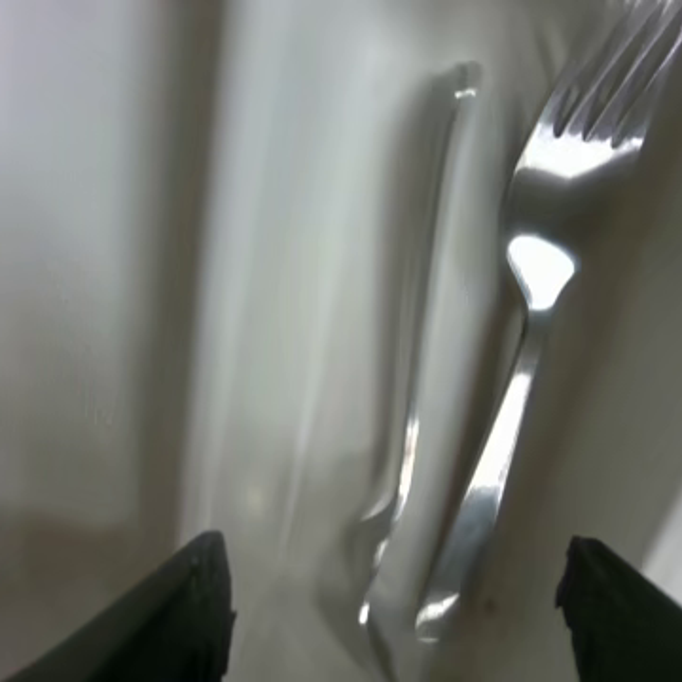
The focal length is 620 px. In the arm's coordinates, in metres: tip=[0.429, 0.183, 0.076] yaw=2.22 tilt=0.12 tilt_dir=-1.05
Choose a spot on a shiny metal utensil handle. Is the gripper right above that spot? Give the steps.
Shiny metal utensil handle: at (468, 533)
Spot straight below the gripper: (432, 348)
Offset right in the image ≈ 0.013 m
Offset up in the image ≈ -0.062 m
Image right, in the arm's axes = (cos(yaw), sin(yaw)) = (cos(2.22), sin(2.22)) = (-0.605, 0.797)
Image up, in the arm's axes = (-sin(yaw), cos(yaw)) = (-0.797, -0.605)
Move = offset right · image right + offset up · image up = 0.013 · (-0.605, 0.797) + (-0.062) · (-0.797, -0.605) = (0.042, 0.048) m
Target = tip + move = (0.429, 0.183) + (0.042, 0.048) = (0.471, 0.231) m
Length of the move = √(0.042² + 0.048²) = 0.064 m
Lined up (within 0.02 m)? 0.064 ≥ 0.02, so no
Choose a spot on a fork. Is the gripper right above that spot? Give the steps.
Fork: at (592, 125)
Spot straight below the gripper: (432, 348)
Offset right in the image ≈ 0.036 m
Offset up in the image ≈ 0.058 m
Image right, in the arm's axes = (cos(yaw), sin(yaw)) = (cos(2.22), sin(2.22)) = (-0.605, 0.797)
Image up, in the arm's axes = (-sin(yaw), cos(yaw)) = (-0.797, -0.605)
Move = offset right · image right + offset up · image up = 0.036 · (-0.605, 0.797) + 0.058 · (-0.797, -0.605) = (-0.068, -0.006) m
Target = tip + move = (0.429, 0.183) + (-0.068, -0.006) = (0.361, 0.177) m
Length of the move = √((-0.068)² + (-0.006)²) = 0.068 m
Lined up (within 0.02 m)? 0.068 ≥ 0.02, so no
